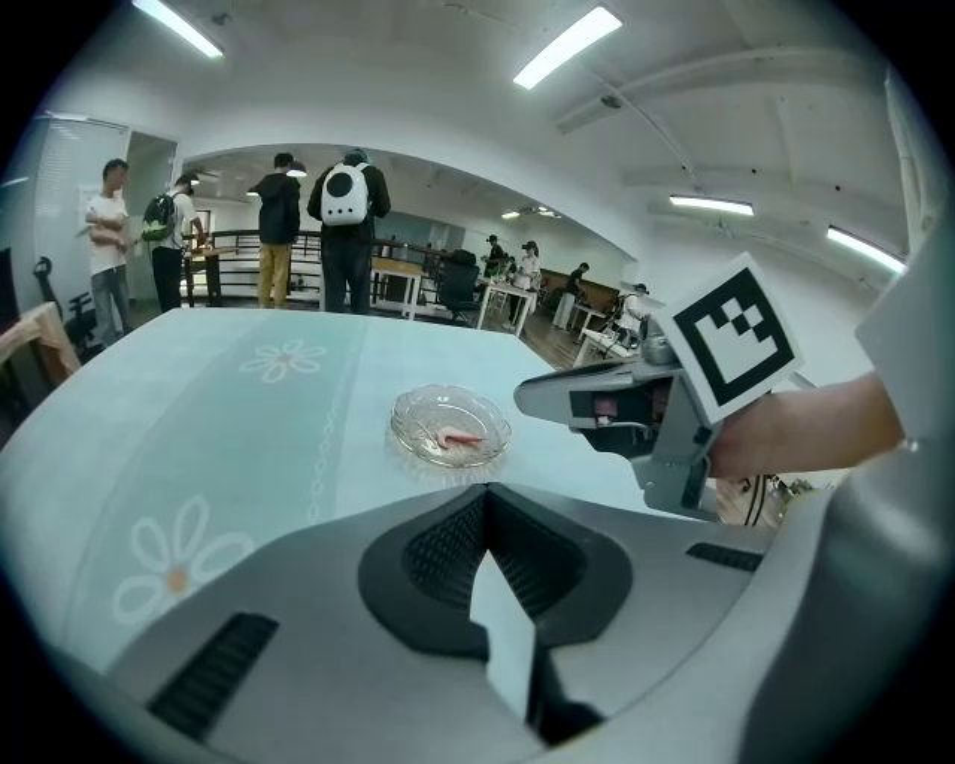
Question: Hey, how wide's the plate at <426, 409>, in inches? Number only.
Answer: 6.2

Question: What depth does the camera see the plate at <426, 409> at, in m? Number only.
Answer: 0.309

